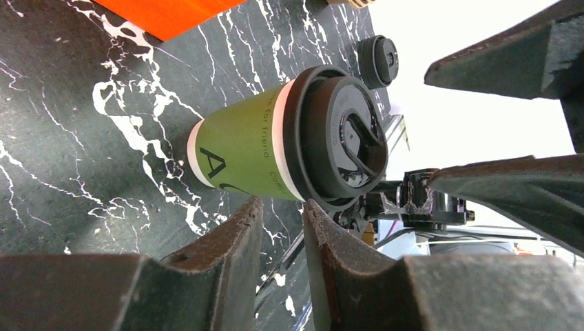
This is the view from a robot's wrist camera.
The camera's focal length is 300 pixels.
[request] Is `depth(the black lid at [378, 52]) - depth(the cup)` positive or negative?
(A) negative (B) positive
[reply] (B)
[request] In a horizontally flipped copy of this photo, which side of the black lid would the cup be on: right or left?
(A) left (B) right
[reply] (B)
[request] If you set aside whichever of the black lid and the cup is farther from the camera, is the cup what remains?
(A) yes (B) no
[reply] (A)
[request] After the wrist spins the camera half a turn around its viewing axis, where would the cup be relative to the black lid: right or left?
(A) left (B) right
[reply] (B)
